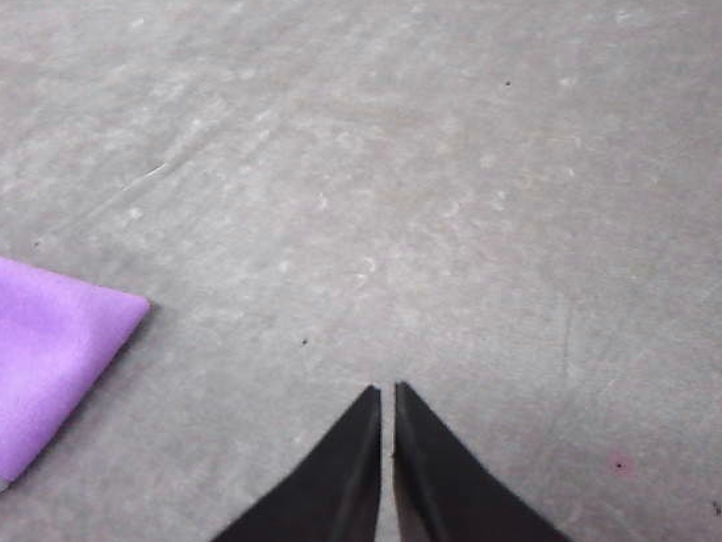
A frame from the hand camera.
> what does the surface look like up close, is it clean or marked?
it's marked with scuffs, pale blotches and a few small dark specks.
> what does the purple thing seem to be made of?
soft fabric, by the look of it
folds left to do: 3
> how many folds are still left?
3 folds
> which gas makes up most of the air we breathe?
nitrogen
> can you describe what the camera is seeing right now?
the view looks down at a worn grey surface that's mostly empty. a piece of purple material pokes in from the left edge, and the two dark tips of the gripper show at the bottom.
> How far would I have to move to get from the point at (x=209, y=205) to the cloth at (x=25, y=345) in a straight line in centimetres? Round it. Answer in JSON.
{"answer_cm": 14}
